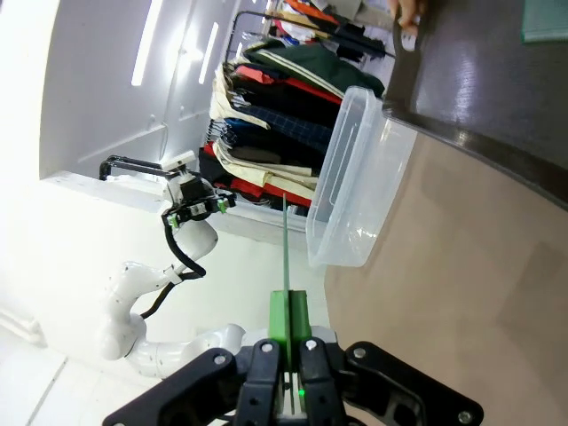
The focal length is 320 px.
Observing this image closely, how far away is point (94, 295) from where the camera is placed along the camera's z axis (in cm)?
208.9

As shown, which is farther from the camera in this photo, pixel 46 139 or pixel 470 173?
pixel 46 139

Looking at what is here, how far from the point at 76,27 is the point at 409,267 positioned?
2.35 metres

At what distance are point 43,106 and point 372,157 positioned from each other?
2.09 meters

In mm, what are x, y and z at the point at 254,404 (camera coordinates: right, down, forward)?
(-9, 52, 81)

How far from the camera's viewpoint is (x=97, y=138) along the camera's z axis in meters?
2.38

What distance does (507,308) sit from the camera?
0.740ft

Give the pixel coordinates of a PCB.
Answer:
[285, 240]

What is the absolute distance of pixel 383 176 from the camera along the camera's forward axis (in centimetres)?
50.8

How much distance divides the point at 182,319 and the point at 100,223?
2.893 feet

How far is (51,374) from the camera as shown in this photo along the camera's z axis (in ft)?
7.34

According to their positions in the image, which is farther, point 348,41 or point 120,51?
point 348,41

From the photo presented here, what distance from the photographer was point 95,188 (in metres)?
1.85

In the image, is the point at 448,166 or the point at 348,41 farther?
the point at 348,41

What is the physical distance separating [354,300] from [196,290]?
1.60 meters

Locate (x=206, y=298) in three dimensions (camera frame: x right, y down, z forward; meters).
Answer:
(-0.521, 0.518, 2.038)

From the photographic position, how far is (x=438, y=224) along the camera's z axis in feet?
1.25

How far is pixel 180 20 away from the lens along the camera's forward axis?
10.567 ft
